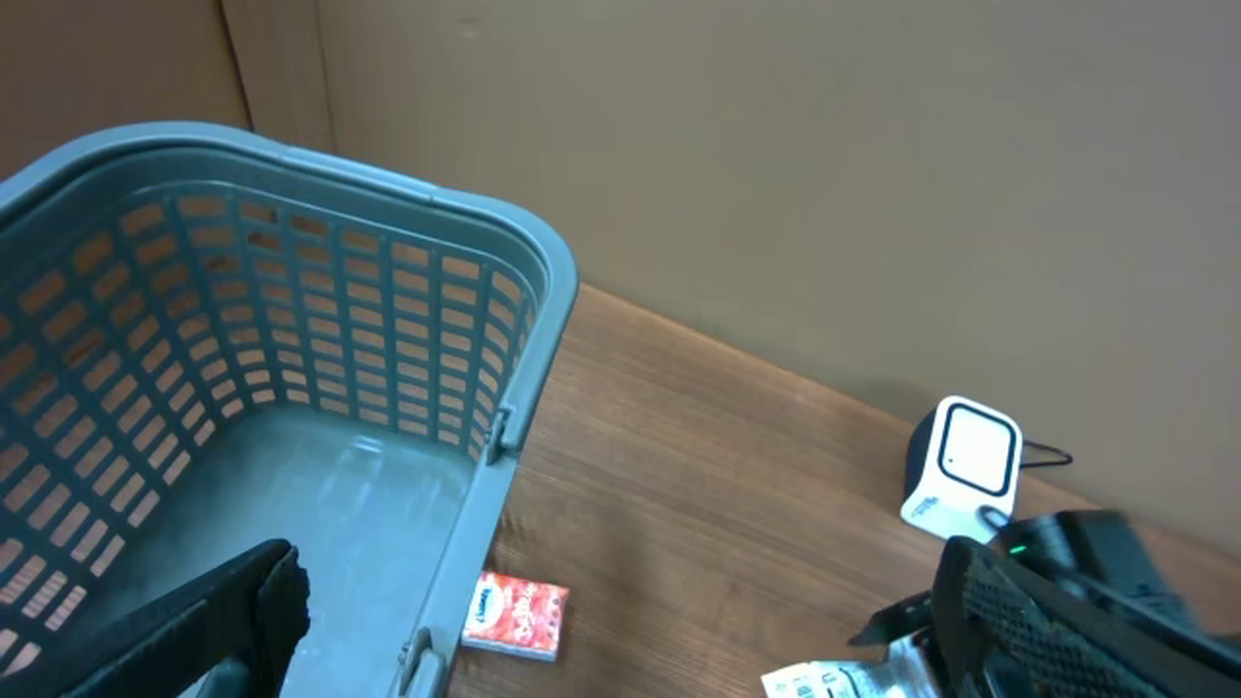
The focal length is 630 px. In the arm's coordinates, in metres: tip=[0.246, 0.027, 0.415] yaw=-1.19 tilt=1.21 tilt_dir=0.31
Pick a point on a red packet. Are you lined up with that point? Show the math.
Red packet: pixel (518, 603)
Where the gripper would land if it went straight down: below the picture
Error right in the picture ≈ 0.000 m
Error up in the picture ≈ 0.144 m
Picture right, in the arm's axes = (cos(yaw), sin(yaw)) = (cos(-1.19), sin(-1.19)) = (0.372, -0.928)
Picture up, in the arm's axes = (-sin(yaw), cos(yaw)) = (0.928, 0.372)
Move = error right × picture right + error up × picture up = 0.000 × (0.372, -0.928) + 0.144 × (0.928, 0.372) = (0.134, 0.054) m
Goal = tip + move = (0.246, 0.027) + (0.134, 0.054) = (0.380, 0.081) m
Distance to move = √(0.134² + 0.054²) = 0.144 m
Lined up (within 0.02 m)? 0.144 ≥ 0.02, so no
